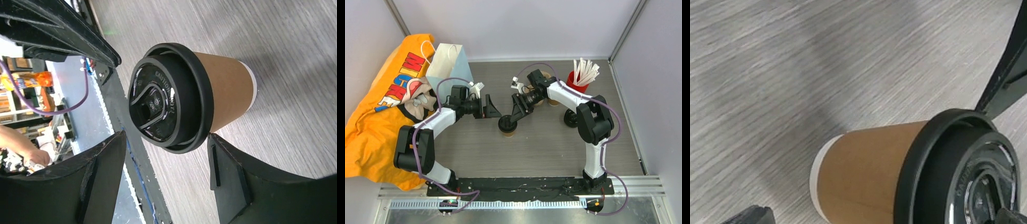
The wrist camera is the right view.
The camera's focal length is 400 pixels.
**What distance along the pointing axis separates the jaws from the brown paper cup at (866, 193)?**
1.3 in

